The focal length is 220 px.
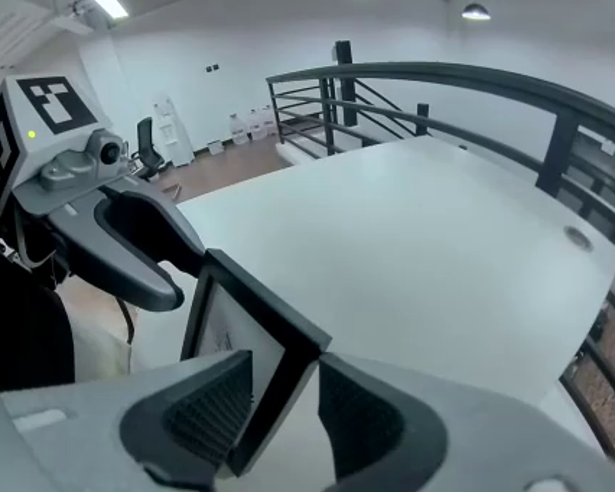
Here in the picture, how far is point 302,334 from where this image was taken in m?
0.106

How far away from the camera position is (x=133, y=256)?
0.363 ft

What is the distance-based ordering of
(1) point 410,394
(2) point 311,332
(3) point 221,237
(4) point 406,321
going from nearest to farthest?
(1) point 410,394
(2) point 311,332
(4) point 406,321
(3) point 221,237

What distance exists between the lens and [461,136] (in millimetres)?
678

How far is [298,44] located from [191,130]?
7.336 feet

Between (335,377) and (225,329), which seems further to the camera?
(225,329)

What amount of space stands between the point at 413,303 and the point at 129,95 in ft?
13.167

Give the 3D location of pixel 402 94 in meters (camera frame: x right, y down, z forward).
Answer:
(1.643, -2.532, 3.109)

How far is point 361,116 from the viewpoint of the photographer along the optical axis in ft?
9.447

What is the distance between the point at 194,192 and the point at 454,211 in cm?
253.9

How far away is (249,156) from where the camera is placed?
9.268 feet

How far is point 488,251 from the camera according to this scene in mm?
265

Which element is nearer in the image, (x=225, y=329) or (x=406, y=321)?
(x=225, y=329)

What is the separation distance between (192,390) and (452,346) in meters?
0.230

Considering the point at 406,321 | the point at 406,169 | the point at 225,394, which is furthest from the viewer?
the point at 406,169

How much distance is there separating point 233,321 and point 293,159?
89.77 inches

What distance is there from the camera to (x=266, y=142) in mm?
3167

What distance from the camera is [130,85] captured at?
2182 millimetres

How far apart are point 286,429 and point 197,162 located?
11.947 ft

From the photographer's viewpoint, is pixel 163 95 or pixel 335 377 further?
pixel 163 95

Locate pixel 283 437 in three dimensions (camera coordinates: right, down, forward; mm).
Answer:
(-17, 163, 149)

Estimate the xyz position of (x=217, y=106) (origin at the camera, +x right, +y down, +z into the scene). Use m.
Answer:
(-1.393, -2.232, 2.900)

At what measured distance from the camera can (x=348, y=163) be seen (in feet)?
1.687
